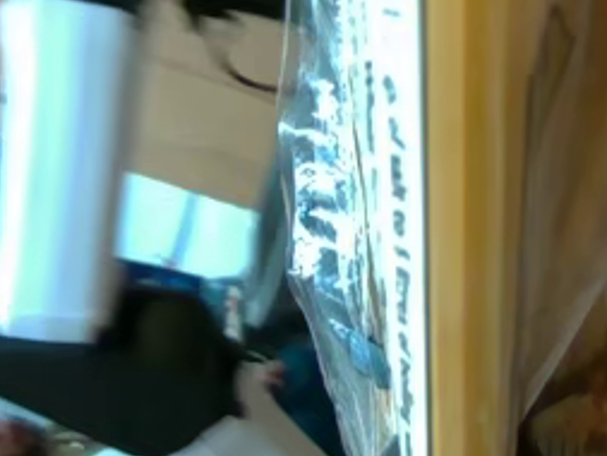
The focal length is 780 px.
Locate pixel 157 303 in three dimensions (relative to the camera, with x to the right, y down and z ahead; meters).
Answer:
(-0.079, 0.042, 0.464)

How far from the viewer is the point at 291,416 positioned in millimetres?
510

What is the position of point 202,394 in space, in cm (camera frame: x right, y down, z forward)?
(-5.4, 9.4, 46.6)

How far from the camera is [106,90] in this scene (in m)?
0.404

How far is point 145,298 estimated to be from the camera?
0.464 m

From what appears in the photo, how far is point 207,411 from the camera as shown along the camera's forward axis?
1.542 feet

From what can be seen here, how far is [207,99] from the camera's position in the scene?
1.175 metres

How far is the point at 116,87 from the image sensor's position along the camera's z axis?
406mm

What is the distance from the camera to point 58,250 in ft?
1.406

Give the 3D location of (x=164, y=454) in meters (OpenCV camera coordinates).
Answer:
(-0.077, 0.131, 0.479)

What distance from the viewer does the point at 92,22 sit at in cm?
38.7

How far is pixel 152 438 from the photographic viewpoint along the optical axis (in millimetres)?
472
